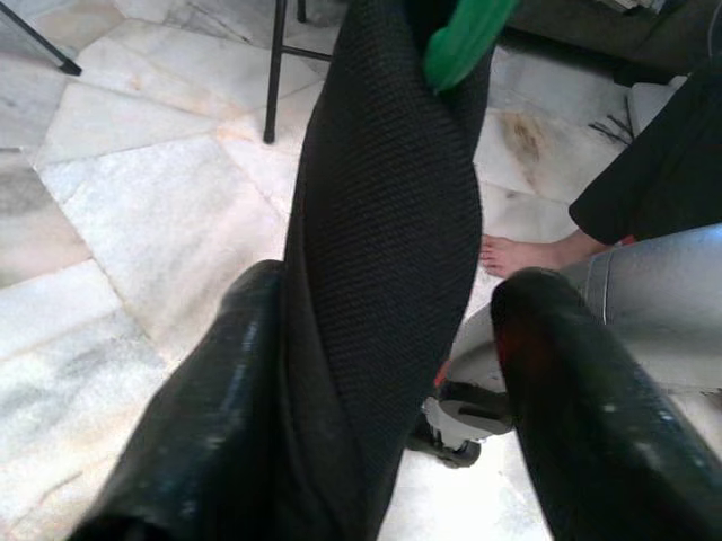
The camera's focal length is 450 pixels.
The 3D distance between pixel x=199, y=157 and pixel x=68, y=141 comes to 10 inches.
Of the pair pixel x=194, y=171 and pixel x=439, y=234, the one farther out is pixel x=194, y=171.
The image puts pixel x=68, y=141 at a depth of 34 inches.
